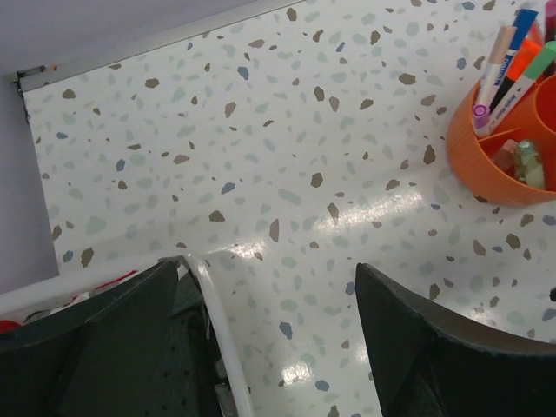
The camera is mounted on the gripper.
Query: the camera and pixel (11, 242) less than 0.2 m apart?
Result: no
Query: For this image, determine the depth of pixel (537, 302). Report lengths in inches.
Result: 15.0 in
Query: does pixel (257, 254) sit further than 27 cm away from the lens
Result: yes
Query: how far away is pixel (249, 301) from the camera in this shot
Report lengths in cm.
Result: 40.2 cm
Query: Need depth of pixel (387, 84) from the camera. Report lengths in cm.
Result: 42.7 cm
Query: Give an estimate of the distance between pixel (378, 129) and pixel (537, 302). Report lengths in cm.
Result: 27.1 cm
